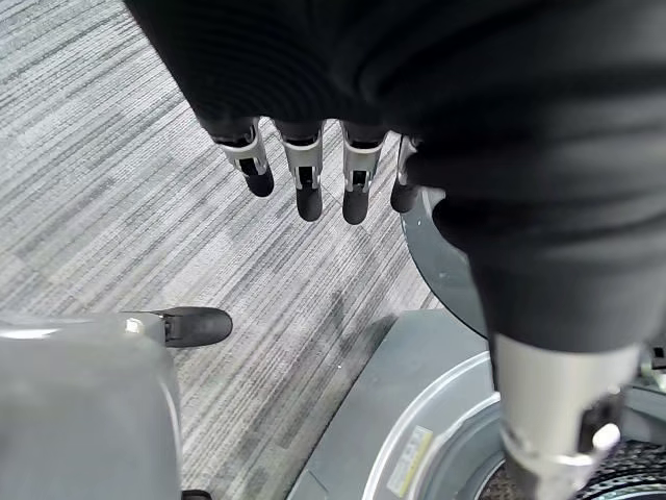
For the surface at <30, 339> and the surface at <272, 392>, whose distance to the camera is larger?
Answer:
The surface at <272, 392>
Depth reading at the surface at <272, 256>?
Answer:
~23.1 inches
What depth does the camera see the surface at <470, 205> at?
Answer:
~2.4 inches
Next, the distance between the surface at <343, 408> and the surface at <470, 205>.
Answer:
~22.6 inches
